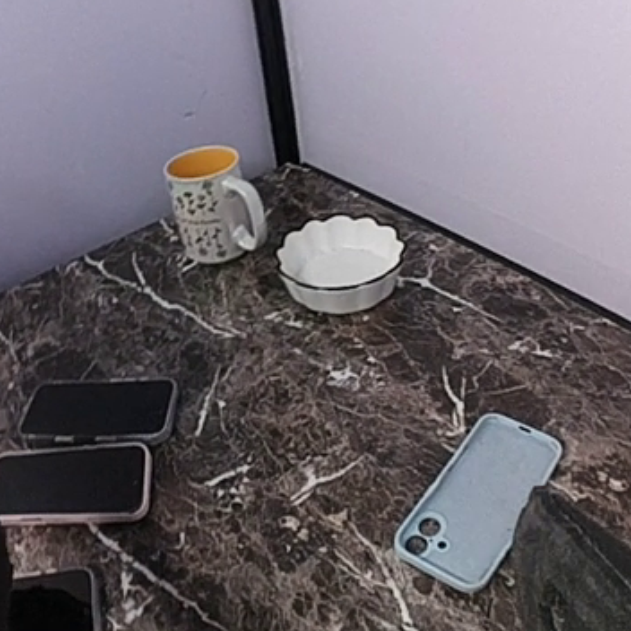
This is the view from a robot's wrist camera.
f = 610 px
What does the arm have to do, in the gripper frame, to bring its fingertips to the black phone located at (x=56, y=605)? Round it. 15 cm to the left, 31 cm down, 15 cm forward
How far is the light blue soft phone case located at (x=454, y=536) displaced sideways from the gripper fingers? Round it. 14 cm to the right
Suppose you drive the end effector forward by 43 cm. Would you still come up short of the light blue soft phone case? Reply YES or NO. NO
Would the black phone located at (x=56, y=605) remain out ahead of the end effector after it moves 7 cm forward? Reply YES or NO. YES
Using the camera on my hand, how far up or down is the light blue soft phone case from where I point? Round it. 28 cm down
